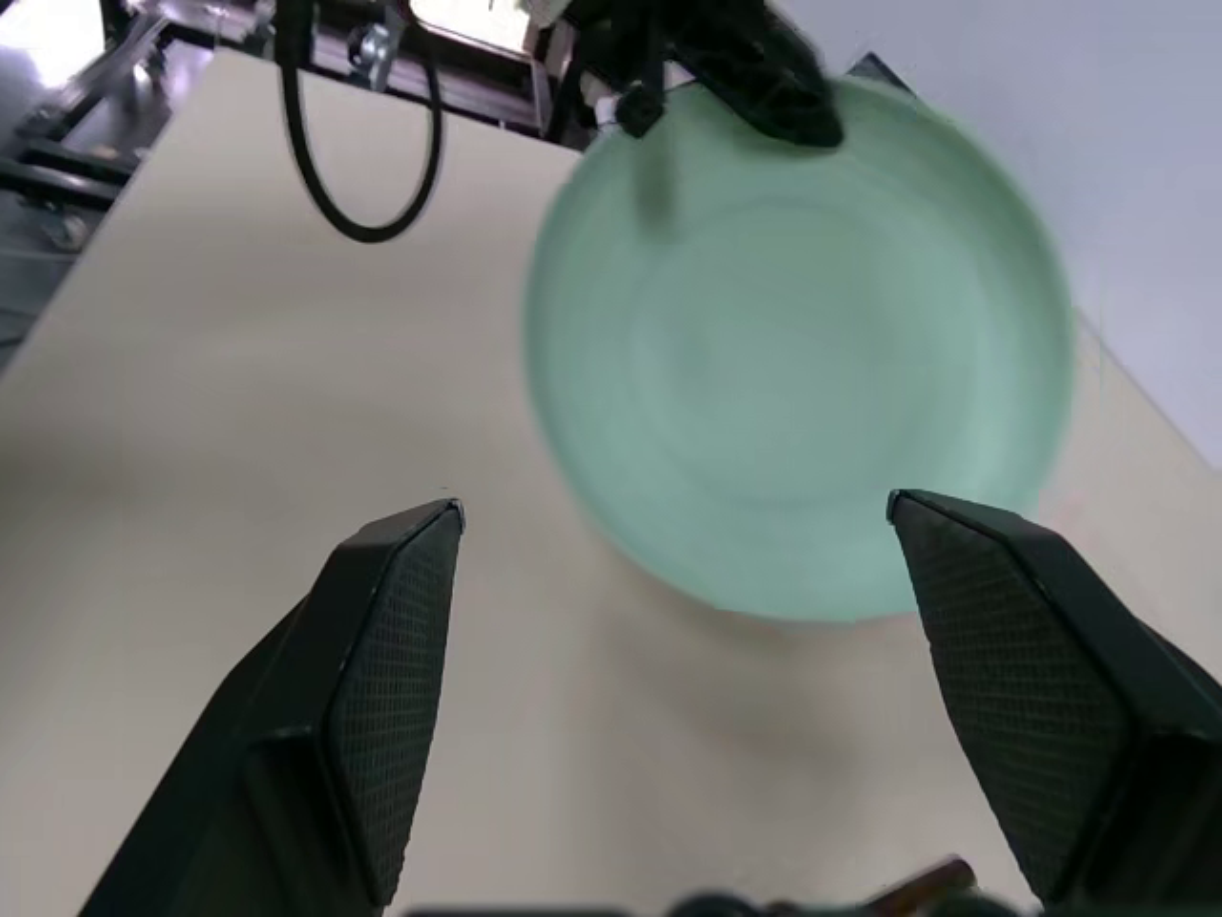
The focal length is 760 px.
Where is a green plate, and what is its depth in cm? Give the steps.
Location: (778, 333)
Endpoints: (526, 350), (1072, 350)
Apparent span = 1072 − 526 = 546 px
Physical span ≈ 18.5 cm
Distance = focal length × physical span / apparent span = 760 × 18.5 / 546 = 25.8 cm
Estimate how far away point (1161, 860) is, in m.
0.062
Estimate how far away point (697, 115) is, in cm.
25.2
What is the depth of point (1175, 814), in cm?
6.0
